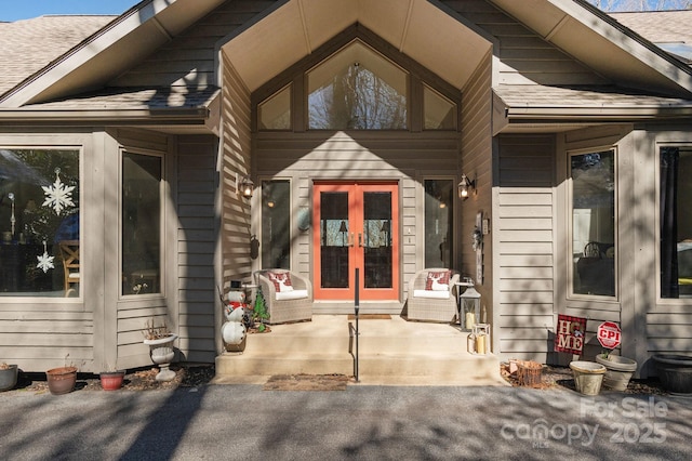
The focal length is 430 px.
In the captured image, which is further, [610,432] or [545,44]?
[545,44]

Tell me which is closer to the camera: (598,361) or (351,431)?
(351,431)

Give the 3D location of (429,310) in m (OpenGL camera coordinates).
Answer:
(1.11, -1.05, -5.66)

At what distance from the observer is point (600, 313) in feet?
15.1

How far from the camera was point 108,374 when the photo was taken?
14.3 feet

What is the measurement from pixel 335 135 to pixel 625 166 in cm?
378

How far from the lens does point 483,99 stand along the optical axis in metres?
5.28

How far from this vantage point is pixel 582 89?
4.86 meters

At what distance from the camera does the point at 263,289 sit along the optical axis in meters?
5.64

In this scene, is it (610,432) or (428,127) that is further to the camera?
(428,127)

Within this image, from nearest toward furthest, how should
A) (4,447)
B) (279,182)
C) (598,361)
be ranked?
(4,447), (598,361), (279,182)

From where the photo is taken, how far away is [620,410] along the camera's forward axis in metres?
3.82

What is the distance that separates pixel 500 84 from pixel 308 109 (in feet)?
9.37

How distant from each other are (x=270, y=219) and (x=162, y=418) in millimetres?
3412

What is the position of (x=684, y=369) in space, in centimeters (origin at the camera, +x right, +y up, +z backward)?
(330, -135, -418)

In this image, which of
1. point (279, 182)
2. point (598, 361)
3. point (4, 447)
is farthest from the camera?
point (279, 182)

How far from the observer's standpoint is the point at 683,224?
4.54 metres

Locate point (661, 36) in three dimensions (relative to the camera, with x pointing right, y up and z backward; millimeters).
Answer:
(4571, 2815, -6219)

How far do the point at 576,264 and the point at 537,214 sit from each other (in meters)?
0.70

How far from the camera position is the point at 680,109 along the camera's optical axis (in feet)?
14.3

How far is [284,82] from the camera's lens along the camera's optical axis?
655 cm

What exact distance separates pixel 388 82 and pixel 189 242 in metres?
3.88

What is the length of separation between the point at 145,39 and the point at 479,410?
5110 mm
